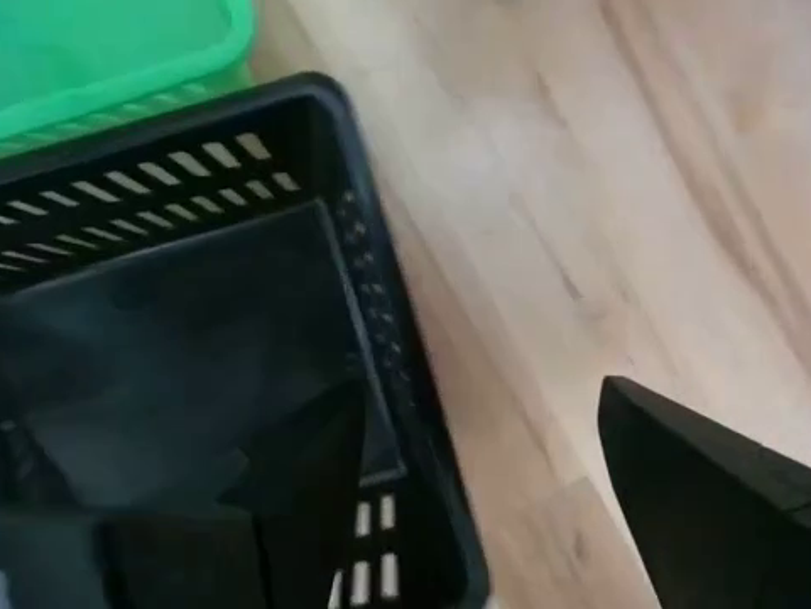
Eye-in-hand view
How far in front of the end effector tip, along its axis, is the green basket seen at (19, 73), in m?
0.073
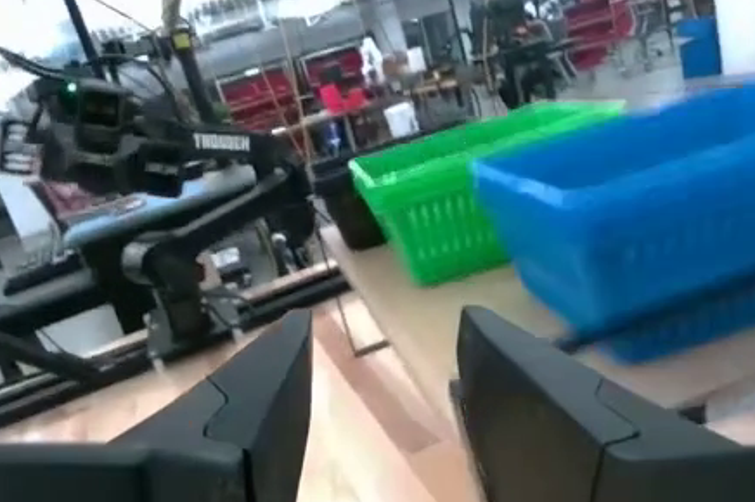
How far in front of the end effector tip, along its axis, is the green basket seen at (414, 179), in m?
0.222
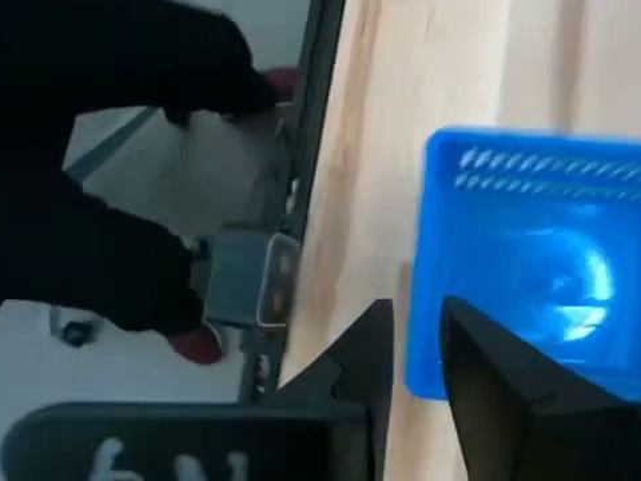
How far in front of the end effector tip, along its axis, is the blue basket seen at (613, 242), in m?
0.132
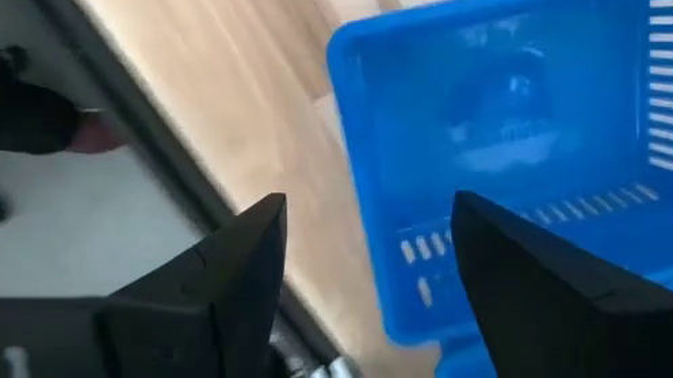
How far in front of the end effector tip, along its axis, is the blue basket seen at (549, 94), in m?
0.102
